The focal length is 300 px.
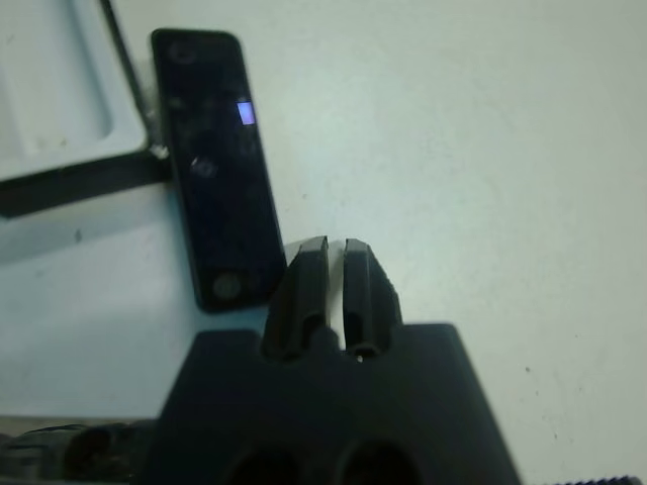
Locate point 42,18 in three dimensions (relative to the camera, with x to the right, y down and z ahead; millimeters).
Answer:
(-95, -78, 90)

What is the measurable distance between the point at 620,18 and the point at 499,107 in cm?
16.5

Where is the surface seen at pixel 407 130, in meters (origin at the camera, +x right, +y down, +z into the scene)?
(0.034, -0.058, 0.136)

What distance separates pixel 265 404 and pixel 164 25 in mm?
133

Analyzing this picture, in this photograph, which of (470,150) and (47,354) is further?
(470,150)

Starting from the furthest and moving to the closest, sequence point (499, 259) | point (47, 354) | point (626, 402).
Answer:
1. point (626, 402)
2. point (499, 259)
3. point (47, 354)

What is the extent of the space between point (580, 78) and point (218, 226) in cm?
23.0

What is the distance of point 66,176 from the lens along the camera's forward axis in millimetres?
79

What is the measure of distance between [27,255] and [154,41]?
2.94 inches

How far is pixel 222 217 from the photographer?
92 millimetres

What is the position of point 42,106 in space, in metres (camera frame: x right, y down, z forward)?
(-0.089, -0.047, 0.089)

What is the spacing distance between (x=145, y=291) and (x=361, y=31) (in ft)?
0.456

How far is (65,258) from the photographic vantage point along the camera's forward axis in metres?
0.091

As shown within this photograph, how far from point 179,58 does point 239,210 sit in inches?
1.96

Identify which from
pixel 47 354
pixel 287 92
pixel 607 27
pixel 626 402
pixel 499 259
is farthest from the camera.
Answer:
pixel 607 27

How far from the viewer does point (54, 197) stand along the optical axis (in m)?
0.086

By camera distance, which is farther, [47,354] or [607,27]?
[607,27]

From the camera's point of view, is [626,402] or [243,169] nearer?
[243,169]

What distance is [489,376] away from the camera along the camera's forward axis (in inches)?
5.43

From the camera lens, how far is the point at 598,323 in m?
0.165

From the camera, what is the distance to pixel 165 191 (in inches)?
4.02

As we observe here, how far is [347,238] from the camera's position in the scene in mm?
111

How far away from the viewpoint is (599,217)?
0.567ft
